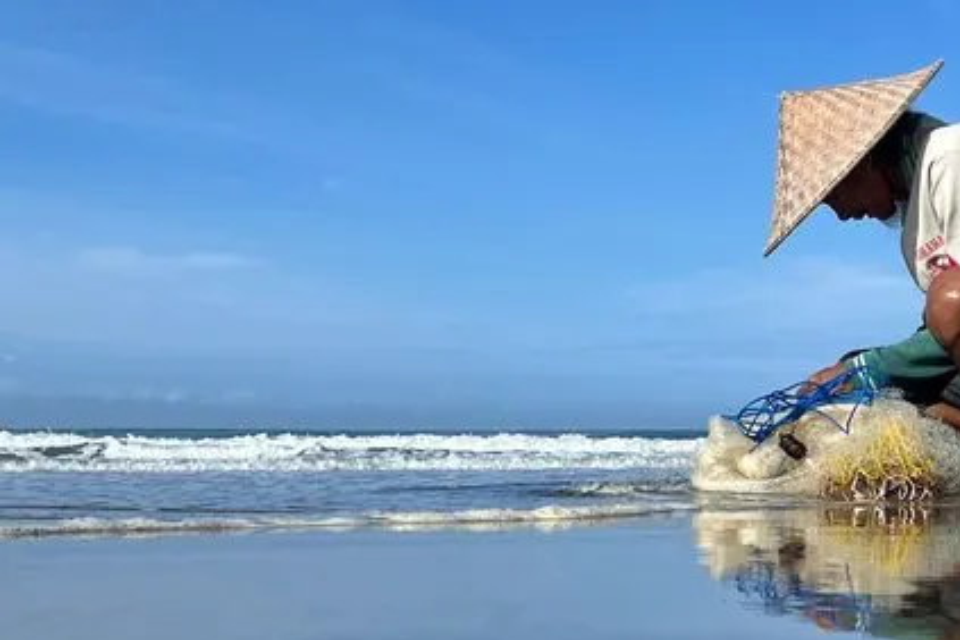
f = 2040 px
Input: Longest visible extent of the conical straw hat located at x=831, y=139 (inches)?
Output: Best guess, 21.3 in.
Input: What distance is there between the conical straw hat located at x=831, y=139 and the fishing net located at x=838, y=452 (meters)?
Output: I'd say 0.664 m.
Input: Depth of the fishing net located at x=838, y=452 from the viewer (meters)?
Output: Close to 4.384 m.
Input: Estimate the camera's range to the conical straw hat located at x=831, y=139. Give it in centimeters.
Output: About 425.3 cm from the camera.
